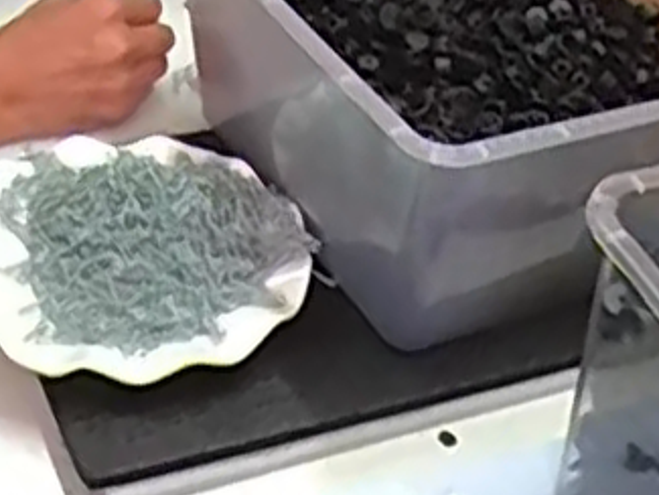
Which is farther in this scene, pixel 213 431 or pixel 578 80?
pixel 578 80

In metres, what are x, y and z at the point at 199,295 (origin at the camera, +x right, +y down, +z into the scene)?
(-0.065, 0.024, 0.626)

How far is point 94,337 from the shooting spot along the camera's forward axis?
0.604 meters

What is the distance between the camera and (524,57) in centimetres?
77.1

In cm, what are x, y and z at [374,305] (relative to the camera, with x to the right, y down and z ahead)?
(2.3, 2.9, 62.8)

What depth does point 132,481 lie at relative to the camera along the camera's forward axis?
21.90 inches

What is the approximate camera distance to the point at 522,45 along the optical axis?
78.2cm

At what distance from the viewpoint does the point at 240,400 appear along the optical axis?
58.5 cm

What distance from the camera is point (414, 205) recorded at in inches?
22.17

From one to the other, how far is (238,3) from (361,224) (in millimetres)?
177

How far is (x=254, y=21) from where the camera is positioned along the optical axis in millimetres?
733

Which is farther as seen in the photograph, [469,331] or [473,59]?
[473,59]

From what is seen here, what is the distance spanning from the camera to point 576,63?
0.769 meters

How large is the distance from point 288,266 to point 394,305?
62 millimetres

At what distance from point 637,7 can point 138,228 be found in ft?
1.132

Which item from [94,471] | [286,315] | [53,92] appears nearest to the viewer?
[94,471]

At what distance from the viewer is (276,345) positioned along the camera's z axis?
0.607m

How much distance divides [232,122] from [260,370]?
21.3cm

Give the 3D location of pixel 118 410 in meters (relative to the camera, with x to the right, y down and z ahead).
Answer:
(-0.097, 0.075, 0.569)

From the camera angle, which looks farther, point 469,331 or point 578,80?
point 578,80

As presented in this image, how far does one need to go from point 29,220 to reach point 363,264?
0.593ft

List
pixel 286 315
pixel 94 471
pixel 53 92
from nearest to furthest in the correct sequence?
pixel 94 471 < pixel 286 315 < pixel 53 92

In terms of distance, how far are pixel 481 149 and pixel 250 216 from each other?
6.79 inches
